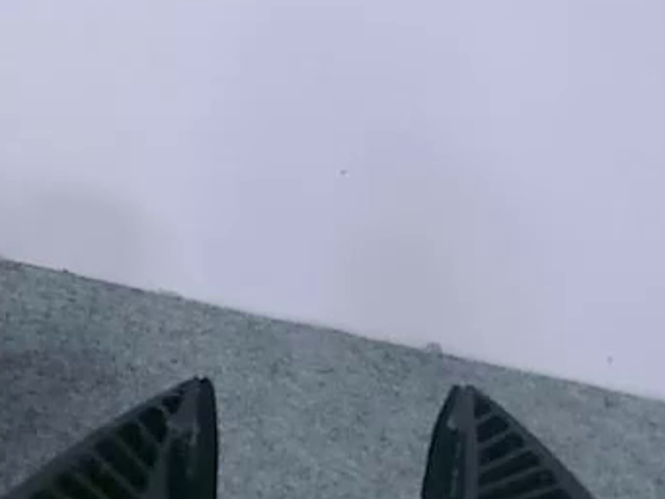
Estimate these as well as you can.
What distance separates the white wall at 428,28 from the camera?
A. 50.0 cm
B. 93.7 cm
A. 50.0 cm
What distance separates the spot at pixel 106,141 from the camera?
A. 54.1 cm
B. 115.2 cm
A. 54.1 cm
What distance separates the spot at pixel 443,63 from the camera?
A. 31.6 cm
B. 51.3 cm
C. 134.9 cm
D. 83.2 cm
B. 51.3 cm
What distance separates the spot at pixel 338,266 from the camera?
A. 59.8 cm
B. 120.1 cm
A. 59.8 cm
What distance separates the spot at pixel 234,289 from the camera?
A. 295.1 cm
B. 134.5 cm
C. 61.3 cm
C. 61.3 cm
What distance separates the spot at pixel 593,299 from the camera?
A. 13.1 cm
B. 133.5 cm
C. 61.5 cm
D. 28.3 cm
C. 61.5 cm
